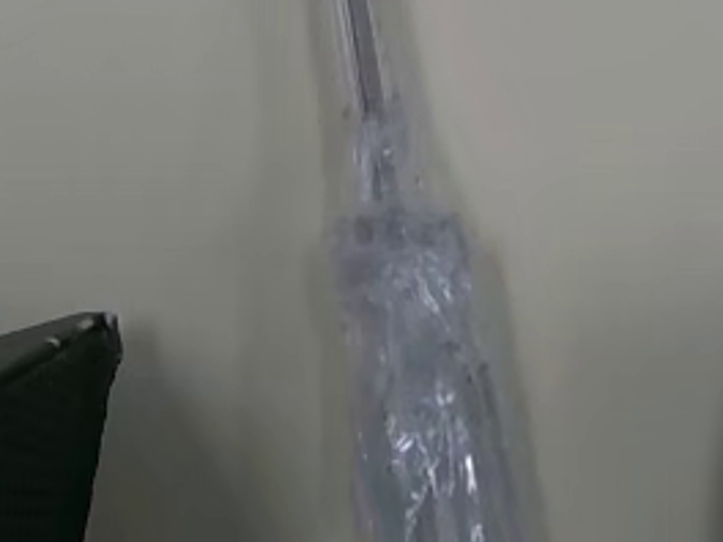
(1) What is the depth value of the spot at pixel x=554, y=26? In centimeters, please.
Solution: Estimated at 11.4 cm.
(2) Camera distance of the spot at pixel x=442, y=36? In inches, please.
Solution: The spot at pixel x=442, y=36 sits about 4.5 in away.
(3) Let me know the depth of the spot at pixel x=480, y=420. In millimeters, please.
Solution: Roughly 104 mm from the viewpoint.
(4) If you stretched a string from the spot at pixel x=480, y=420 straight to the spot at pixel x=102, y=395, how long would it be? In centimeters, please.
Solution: Best guess: 3.6 cm.
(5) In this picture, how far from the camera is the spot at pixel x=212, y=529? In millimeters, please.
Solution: Maybe 103 mm.
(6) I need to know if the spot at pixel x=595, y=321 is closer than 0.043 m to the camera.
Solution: no
